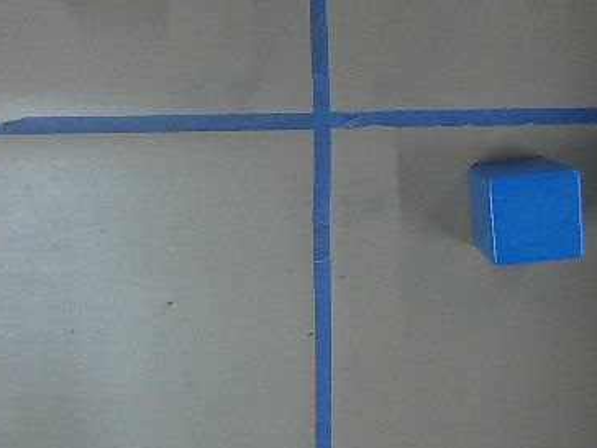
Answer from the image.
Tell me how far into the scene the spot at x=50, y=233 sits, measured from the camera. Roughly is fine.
Approximately 18 inches.
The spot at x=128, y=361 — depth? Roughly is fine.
Approximately 19 inches.
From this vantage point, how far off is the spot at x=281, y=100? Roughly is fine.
Approximately 17 inches.
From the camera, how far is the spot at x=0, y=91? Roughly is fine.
Approximately 17 inches.
